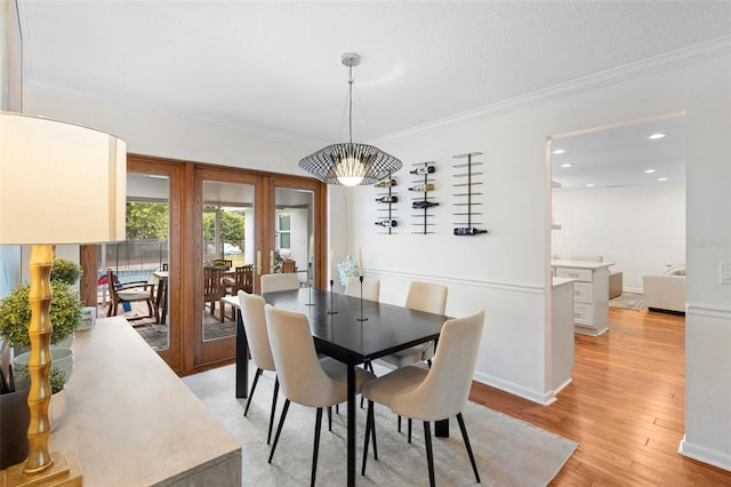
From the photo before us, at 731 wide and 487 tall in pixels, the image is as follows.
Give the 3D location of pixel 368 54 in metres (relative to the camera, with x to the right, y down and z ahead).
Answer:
(0.02, -1.25, 2.31)

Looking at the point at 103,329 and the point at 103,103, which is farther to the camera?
the point at 103,103

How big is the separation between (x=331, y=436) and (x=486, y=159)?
2711 millimetres

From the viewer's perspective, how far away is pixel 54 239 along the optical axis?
0.68 meters

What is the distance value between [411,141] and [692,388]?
10.4 feet

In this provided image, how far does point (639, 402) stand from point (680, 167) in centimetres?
482

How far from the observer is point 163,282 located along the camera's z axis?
354cm

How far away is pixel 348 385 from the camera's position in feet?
6.10

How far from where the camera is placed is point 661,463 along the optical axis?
2.13 m

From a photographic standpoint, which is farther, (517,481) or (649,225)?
(649,225)

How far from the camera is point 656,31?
81.3 inches

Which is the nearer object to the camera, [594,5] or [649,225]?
[594,5]

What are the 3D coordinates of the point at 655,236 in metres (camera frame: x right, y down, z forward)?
(6.37, -0.16, 7.71)

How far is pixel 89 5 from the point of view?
1848 mm

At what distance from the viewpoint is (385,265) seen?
4.38m

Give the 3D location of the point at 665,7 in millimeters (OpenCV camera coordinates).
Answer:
(1580, -1243, 1847)

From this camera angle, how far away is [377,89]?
9.43 feet

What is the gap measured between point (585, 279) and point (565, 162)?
1835mm

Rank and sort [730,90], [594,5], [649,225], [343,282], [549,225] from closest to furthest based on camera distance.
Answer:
[594,5]
[730,90]
[549,225]
[343,282]
[649,225]

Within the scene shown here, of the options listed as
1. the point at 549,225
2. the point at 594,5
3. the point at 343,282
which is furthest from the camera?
the point at 343,282

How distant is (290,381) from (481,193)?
8.02ft

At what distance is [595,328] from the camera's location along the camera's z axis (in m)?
4.71

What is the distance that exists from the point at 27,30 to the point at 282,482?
3.00m
